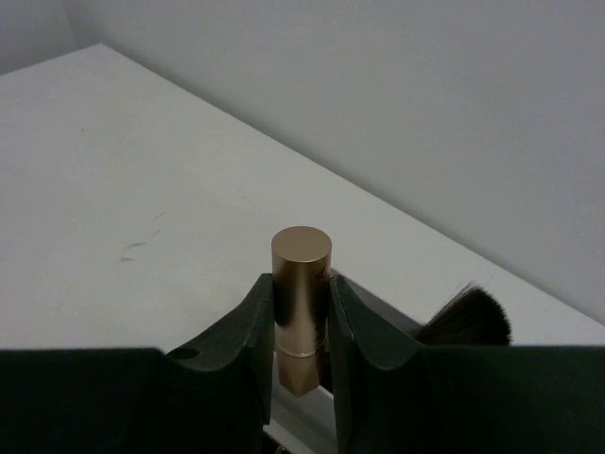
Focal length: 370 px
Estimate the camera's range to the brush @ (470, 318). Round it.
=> 15 centimetres
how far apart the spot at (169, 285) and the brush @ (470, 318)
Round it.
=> 25 centimetres
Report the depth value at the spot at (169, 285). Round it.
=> 32 centimetres
